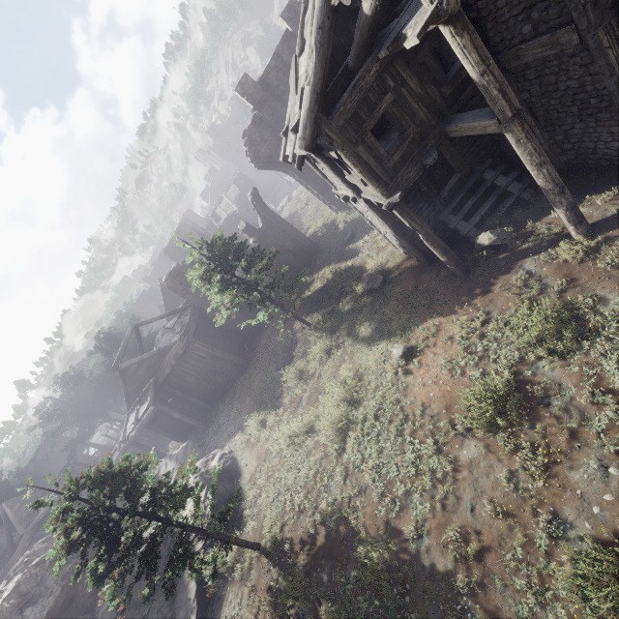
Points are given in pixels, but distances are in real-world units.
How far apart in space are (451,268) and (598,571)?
8.61m

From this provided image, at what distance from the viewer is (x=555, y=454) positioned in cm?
675

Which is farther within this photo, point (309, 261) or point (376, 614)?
point (309, 261)

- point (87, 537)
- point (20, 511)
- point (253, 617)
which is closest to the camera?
point (87, 537)

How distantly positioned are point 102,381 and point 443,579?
163 feet

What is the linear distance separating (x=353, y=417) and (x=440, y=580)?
18.2ft

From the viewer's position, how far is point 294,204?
1704 inches

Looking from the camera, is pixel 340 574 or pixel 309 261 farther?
pixel 309 261

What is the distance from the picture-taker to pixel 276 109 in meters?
21.4

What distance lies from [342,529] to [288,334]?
12.5 meters

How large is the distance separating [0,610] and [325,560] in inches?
556

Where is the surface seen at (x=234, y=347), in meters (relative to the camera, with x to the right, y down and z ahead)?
(-6.12, 3.12, 25.27)

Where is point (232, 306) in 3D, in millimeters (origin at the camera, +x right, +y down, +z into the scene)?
(-4286, -189, 17250)

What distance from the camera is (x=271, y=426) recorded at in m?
16.7

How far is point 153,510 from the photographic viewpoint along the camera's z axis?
10344 millimetres

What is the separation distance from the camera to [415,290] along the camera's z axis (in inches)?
526

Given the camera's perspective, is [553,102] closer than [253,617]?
Yes

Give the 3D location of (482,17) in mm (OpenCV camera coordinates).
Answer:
(4480, -7567, 8031)

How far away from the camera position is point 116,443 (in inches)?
1316

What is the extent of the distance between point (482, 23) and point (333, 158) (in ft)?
16.5

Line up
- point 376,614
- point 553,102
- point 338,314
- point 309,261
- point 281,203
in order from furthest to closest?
point 281,203 → point 309,261 → point 338,314 → point 553,102 → point 376,614

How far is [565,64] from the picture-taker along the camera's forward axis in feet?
24.8

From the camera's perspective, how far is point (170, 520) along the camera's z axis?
35.9ft
